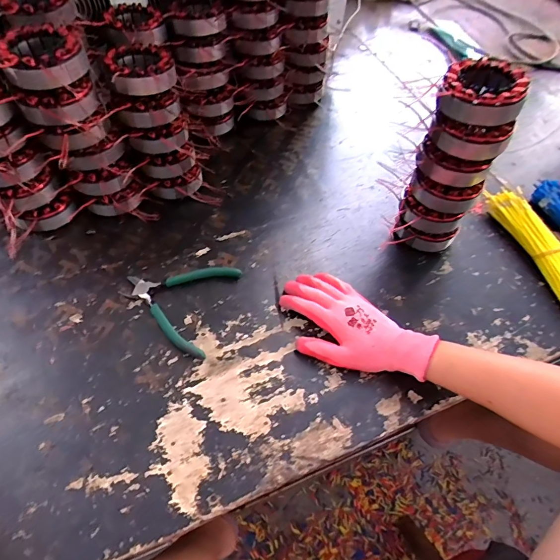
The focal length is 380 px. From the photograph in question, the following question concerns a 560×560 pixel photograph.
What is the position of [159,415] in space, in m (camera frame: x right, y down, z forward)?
(-0.132, 0.148, 0.418)

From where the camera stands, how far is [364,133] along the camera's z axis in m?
0.696

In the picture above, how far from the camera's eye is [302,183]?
637mm

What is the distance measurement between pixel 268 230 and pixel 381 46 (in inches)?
22.31

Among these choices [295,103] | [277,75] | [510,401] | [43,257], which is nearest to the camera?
[510,401]

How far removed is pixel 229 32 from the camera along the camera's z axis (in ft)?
1.917

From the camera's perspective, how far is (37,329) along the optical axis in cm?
46.5

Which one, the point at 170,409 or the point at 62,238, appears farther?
the point at 62,238

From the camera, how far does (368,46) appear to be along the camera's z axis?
0.851m

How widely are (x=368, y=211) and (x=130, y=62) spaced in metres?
0.395

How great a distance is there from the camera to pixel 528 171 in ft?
2.171

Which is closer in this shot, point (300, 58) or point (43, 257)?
point (43, 257)

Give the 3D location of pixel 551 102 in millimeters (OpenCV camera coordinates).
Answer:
(590, -386, 830)

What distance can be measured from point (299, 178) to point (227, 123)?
16.2 centimetres

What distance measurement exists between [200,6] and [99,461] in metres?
0.639

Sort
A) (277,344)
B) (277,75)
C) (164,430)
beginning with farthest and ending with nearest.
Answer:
(277,75) → (277,344) → (164,430)

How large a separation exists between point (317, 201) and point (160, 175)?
9.63 inches

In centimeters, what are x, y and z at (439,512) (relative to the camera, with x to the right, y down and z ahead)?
(36.0, 52.5, 86.1)

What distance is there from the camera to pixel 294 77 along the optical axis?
677mm

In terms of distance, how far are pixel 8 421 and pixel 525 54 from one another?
4.055 ft

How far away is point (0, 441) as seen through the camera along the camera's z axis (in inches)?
15.38

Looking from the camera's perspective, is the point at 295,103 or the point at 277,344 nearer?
the point at 277,344

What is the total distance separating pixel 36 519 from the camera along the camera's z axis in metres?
0.356
